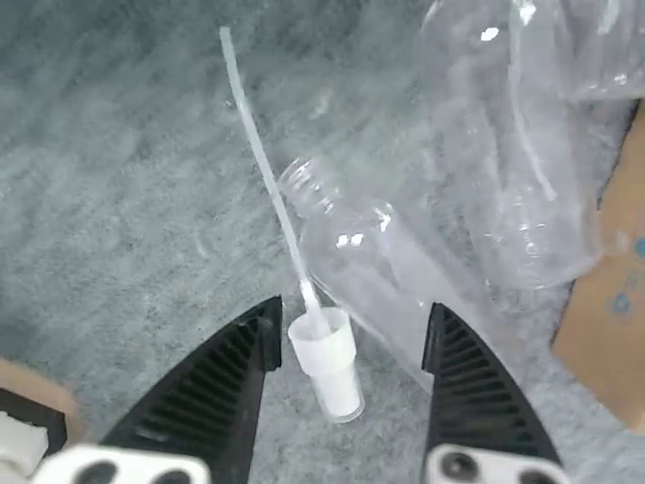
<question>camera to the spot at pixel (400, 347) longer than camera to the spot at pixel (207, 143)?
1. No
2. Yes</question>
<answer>2</answer>
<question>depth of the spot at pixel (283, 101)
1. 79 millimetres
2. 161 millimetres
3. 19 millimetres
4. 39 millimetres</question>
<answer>2</answer>
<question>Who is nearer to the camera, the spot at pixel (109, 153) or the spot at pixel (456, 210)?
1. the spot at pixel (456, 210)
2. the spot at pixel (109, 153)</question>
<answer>2</answer>
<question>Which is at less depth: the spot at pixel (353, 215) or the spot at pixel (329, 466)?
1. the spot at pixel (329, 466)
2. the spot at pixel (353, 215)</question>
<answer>2</answer>
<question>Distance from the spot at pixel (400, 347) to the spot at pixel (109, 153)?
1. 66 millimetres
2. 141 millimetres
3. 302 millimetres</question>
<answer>2</answer>
